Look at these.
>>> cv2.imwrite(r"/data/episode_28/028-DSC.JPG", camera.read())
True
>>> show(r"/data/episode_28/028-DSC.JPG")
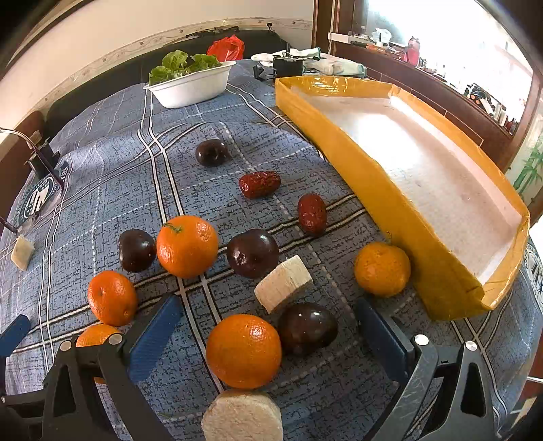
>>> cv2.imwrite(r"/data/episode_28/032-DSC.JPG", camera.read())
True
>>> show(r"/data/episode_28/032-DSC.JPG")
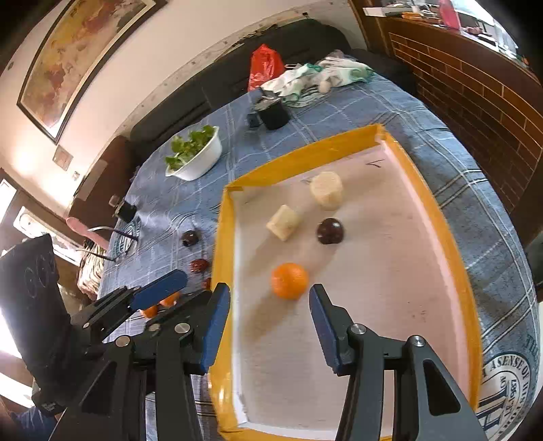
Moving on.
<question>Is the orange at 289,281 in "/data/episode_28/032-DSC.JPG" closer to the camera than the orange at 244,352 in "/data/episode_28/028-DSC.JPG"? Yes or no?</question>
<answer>No</answer>
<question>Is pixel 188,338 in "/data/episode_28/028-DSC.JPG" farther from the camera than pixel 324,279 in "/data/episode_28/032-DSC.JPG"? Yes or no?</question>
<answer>No</answer>
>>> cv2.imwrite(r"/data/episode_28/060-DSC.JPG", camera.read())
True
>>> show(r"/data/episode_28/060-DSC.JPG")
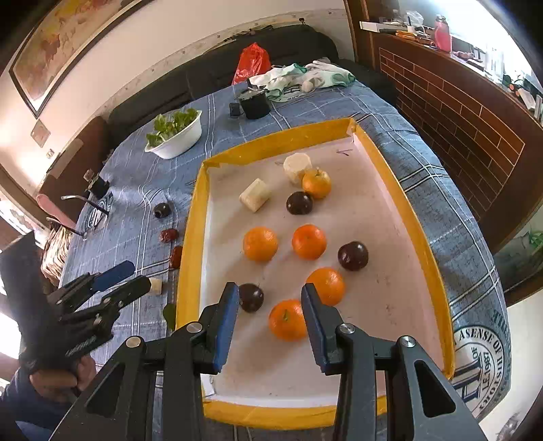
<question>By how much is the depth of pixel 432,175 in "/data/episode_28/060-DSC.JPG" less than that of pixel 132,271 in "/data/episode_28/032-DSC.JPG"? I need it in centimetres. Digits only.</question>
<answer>20.6</answer>
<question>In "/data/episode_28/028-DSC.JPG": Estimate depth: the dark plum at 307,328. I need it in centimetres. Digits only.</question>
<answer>8.7</answer>
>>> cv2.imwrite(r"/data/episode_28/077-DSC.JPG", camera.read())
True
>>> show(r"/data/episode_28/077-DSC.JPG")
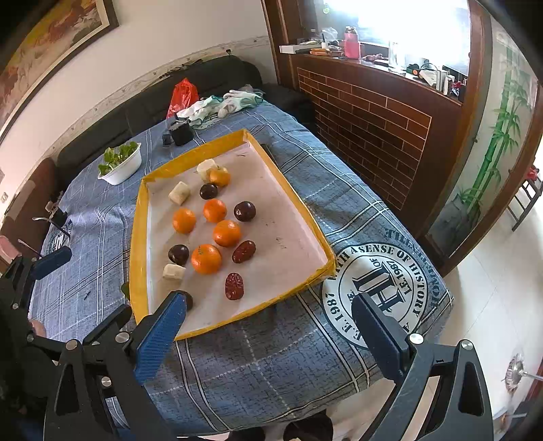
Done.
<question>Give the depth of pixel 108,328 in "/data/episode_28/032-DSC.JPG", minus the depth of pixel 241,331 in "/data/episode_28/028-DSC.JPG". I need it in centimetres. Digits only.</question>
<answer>4.5</answer>
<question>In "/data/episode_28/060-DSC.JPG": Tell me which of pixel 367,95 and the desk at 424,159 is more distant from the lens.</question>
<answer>pixel 367,95</answer>
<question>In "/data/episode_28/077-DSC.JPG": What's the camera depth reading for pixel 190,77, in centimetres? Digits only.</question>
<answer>115.6</answer>
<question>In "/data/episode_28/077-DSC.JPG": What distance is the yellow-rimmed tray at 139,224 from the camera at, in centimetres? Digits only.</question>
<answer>29.6</answer>
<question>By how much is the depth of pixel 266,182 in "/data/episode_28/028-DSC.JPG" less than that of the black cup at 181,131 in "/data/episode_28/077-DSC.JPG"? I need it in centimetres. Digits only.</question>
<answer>31.7</answer>
